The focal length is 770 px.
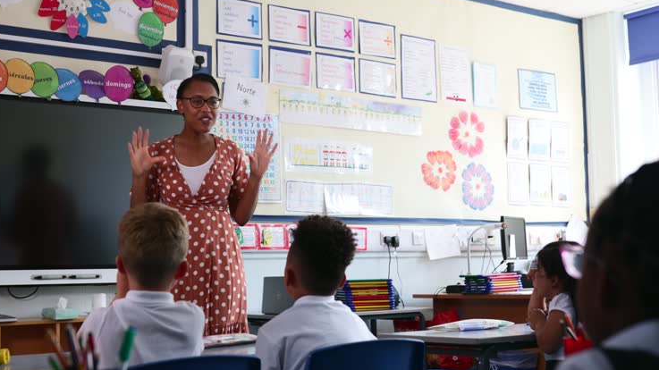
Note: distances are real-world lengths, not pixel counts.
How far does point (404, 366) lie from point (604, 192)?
113 centimetres

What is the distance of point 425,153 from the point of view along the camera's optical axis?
17.8ft

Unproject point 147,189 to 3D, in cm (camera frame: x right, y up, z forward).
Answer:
(-65, -2, 277)

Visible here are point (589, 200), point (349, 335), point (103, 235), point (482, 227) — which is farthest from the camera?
point (589, 200)

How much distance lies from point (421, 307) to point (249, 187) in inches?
102

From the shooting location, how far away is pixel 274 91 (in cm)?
477

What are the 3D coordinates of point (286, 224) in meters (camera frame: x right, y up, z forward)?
(-0.26, -0.24, 4.74)

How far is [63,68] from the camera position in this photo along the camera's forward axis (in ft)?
13.2

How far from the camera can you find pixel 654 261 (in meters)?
0.66

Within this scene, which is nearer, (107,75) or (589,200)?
(107,75)

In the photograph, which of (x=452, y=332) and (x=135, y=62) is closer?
(x=452, y=332)

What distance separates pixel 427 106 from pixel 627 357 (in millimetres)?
4933

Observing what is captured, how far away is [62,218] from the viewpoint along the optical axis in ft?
12.7

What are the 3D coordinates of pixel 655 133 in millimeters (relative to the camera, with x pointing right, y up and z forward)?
(2690, 424, 6370)

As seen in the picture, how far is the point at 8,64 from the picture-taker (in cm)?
385

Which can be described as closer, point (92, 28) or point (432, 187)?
point (92, 28)

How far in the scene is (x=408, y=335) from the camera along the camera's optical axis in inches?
114

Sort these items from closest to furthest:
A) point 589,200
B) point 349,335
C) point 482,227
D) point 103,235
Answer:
point 349,335
point 103,235
point 482,227
point 589,200

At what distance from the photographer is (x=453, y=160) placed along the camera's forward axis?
5.56 m

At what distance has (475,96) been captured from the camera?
5.74 meters

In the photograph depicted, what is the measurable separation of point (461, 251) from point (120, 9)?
9.35ft

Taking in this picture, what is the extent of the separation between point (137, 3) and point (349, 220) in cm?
186

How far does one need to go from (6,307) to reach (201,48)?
5.85 ft
